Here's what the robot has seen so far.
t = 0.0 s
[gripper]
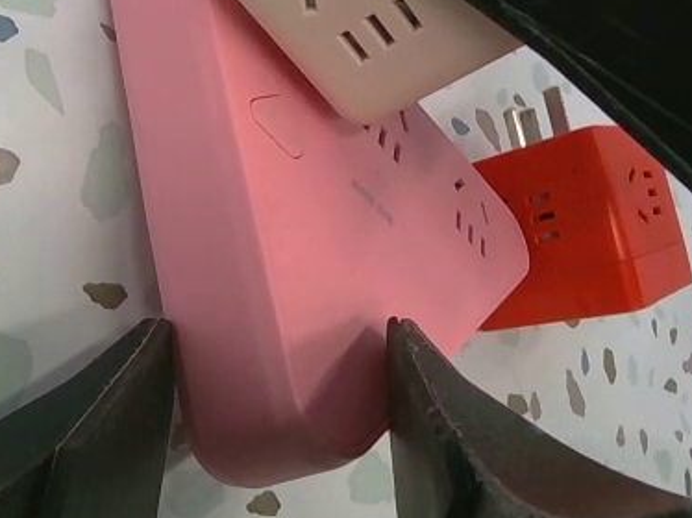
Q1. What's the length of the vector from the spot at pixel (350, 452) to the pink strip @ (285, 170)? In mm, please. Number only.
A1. 56

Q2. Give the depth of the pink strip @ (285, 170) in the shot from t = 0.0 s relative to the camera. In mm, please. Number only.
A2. 146

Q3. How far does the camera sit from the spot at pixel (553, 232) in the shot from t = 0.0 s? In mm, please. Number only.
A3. 225

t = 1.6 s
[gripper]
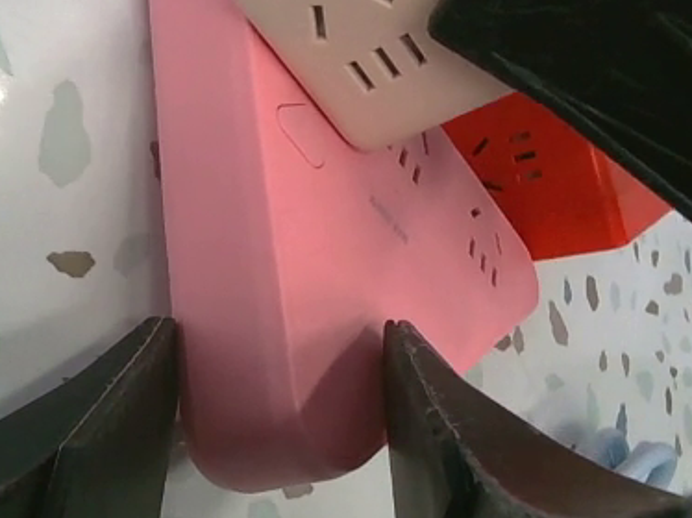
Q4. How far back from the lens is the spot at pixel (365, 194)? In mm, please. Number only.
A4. 165

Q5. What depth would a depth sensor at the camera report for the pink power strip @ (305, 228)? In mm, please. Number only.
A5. 143

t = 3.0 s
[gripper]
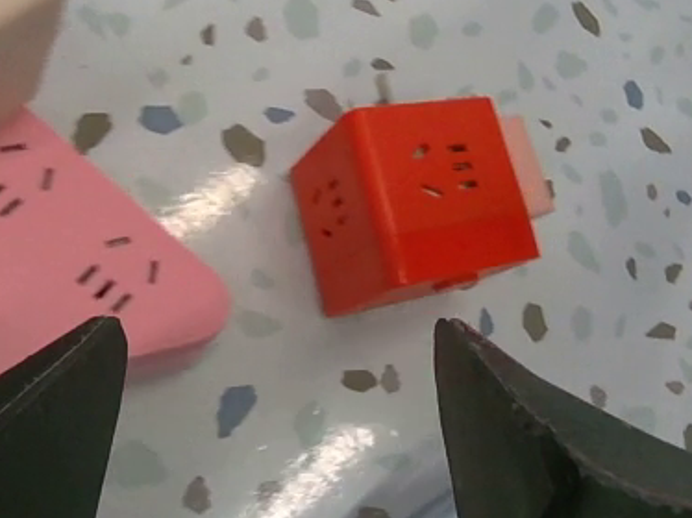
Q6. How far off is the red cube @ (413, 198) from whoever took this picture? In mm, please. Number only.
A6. 226

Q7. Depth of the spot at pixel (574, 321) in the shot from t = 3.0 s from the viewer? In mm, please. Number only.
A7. 315

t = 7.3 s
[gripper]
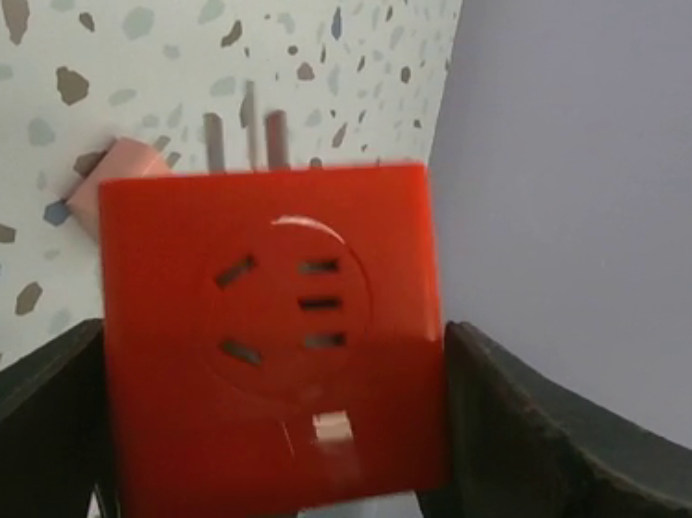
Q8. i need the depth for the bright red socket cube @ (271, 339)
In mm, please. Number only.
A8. 126

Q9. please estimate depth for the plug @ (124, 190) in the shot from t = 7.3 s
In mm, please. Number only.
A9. 123

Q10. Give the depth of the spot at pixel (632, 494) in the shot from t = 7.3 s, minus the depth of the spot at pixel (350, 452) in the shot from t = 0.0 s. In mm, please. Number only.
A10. -73

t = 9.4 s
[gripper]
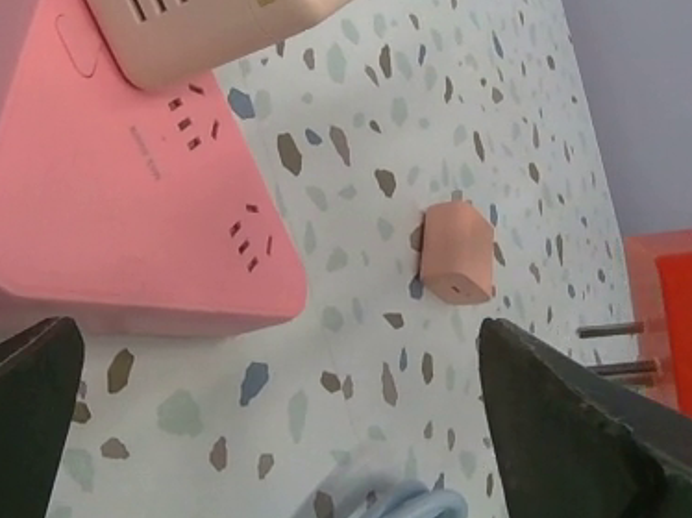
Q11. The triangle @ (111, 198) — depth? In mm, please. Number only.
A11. 172

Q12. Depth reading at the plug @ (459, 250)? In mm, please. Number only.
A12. 370

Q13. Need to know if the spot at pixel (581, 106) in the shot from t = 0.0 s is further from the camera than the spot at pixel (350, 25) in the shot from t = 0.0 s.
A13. yep

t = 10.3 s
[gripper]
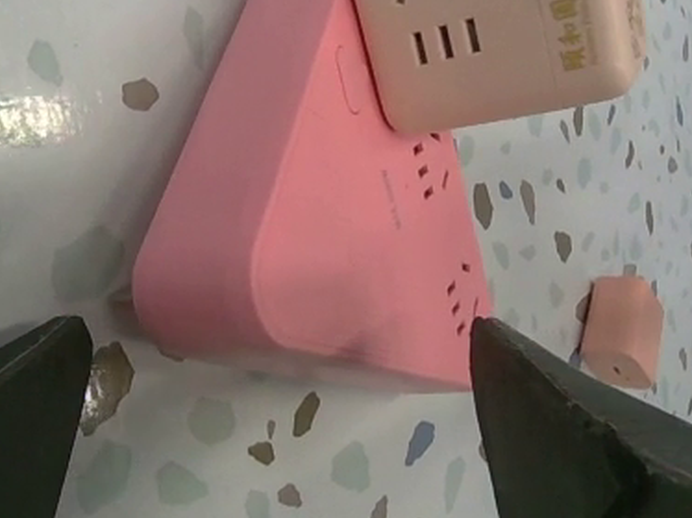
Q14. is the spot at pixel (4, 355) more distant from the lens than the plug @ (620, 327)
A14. nope

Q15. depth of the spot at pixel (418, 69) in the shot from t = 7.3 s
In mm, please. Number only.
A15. 604

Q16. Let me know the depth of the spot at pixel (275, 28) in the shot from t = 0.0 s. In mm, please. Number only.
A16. 145

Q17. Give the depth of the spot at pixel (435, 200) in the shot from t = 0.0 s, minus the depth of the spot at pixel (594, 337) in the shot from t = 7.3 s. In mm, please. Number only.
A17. -480

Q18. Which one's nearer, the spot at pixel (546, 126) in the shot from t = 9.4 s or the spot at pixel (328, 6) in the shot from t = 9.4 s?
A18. spot at pixel (328, 6) in the shot from t = 9.4 s

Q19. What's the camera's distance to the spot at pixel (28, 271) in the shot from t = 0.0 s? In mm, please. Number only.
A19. 145

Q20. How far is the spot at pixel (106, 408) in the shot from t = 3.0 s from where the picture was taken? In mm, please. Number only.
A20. 133

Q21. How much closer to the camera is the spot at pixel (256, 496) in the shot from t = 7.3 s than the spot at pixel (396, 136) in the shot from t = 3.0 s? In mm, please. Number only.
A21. 101

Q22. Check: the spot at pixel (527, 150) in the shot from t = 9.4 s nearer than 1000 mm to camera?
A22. yep

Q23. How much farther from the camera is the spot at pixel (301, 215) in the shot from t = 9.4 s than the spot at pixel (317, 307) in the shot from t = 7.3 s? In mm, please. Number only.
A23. 177

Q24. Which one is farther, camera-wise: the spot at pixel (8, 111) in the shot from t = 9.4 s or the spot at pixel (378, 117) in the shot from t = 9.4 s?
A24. spot at pixel (378, 117) in the shot from t = 9.4 s

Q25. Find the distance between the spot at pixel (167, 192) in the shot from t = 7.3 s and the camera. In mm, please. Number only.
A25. 124

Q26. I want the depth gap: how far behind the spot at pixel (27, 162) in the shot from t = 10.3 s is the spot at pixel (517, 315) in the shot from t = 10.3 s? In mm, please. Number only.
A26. 166

